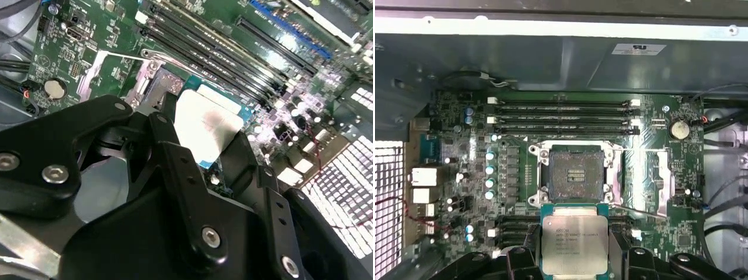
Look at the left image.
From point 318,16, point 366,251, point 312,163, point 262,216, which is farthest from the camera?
point 312,163

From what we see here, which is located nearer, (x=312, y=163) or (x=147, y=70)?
(x=147, y=70)

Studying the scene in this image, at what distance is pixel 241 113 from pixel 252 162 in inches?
1.33

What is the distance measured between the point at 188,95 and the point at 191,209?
0.084 metres

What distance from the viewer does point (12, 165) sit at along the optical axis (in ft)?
0.196

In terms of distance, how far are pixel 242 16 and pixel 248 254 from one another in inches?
7.53

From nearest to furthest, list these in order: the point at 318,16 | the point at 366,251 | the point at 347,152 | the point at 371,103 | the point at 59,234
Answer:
the point at 59,234, the point at 318,16, the point at 366,251, the point at 371,103, the point at 347,152

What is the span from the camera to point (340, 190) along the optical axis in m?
0.213

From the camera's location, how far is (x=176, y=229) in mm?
68

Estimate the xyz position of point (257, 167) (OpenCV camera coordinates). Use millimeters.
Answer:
(38, 15, 125)

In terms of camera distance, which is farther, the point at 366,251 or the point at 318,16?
the point at 366,251

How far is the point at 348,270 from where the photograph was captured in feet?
0.264

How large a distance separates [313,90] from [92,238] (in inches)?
9.74

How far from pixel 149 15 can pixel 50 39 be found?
0.336 ft

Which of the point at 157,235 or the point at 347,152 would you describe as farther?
the point at 347,152

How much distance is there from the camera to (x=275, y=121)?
257mm

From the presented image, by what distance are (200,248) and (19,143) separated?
0.058m

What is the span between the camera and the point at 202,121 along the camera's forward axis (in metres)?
0.148

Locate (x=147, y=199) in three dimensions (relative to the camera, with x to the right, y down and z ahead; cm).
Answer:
(-1.2, 1.9, 7.6)

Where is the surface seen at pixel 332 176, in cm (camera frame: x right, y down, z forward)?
(14.3, 3.6, 22.8)

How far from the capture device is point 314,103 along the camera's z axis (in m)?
0.245

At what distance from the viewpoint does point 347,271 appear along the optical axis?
0.263 ft

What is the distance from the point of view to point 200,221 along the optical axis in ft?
0.219
